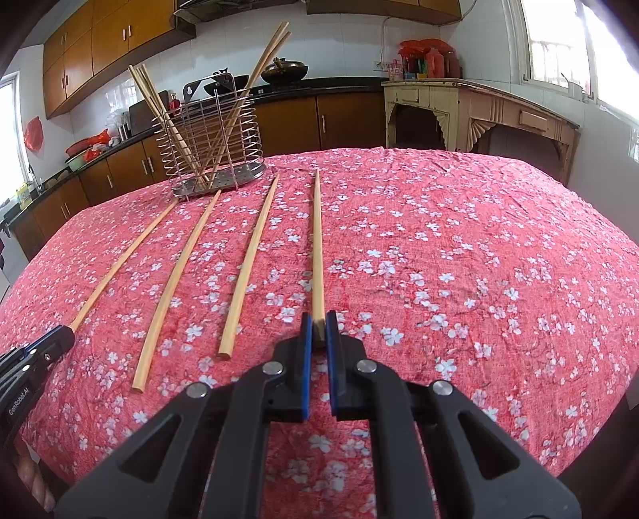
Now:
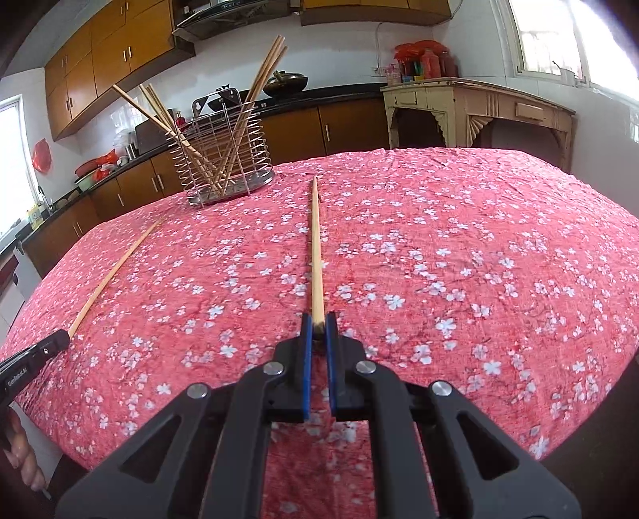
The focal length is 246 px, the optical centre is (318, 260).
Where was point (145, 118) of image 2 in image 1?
[140, 98]
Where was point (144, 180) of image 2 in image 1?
[134, 162]
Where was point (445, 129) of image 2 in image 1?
[446, 130]
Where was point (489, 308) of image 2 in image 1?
[491, 348]
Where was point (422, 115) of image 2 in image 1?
[422, 114]
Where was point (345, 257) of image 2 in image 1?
[339, 277]
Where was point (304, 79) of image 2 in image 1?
[304, 67]
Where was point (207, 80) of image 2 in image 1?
[205, 63]
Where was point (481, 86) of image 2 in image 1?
[487, 91]
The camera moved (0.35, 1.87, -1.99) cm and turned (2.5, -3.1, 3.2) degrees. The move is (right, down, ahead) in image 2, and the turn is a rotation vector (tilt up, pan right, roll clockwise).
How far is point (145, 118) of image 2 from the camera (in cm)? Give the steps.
Same point in image 1: (140, 98)
Lens distortion: too large to triangulate
Estimated depth: about 146.5 cm
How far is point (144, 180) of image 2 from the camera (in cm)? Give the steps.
Same point in image 1: (134, 162)
Lens distortion: too large to triangulate
Estimated depth: about 130.5 cm
